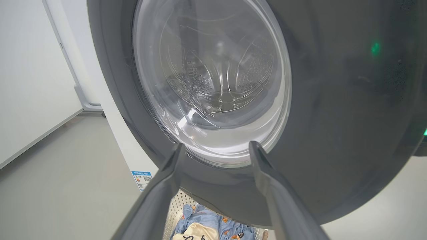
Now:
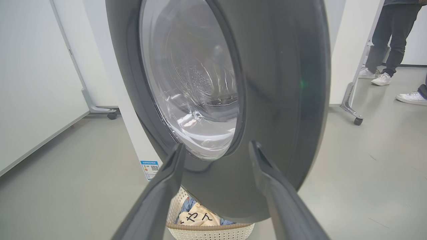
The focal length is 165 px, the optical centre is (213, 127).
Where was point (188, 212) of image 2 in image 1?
[182, 234]
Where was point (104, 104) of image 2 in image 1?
[98, 101]
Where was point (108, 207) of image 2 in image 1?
[97, 220]
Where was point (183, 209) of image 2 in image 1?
[177, 230]
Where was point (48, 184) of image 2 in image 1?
[34, 190]
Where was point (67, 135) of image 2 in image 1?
[59, 135]
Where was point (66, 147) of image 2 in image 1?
[56, 148]
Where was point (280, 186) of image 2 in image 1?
on the gripper
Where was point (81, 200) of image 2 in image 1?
[68, 210]
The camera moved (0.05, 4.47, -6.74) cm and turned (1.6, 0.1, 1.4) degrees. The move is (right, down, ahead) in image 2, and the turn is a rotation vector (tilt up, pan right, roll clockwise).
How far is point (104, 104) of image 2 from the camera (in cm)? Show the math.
Match in image 1: (98, 101)
Lens distortion: small
With the camera's turn undone = (98, 101) rotated by (-1.6, -0.1, -1.4) degrees = (97, 108)
Parallax in x = 97 - 104 = -7 px, too small to triangulate
Depth by eye ≈ 118.9 cm
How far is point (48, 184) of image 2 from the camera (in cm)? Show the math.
Match in image 1: (34, 190)
Lens distortion: too large to triangulate
Depth by eye ≈ 72.0 cm
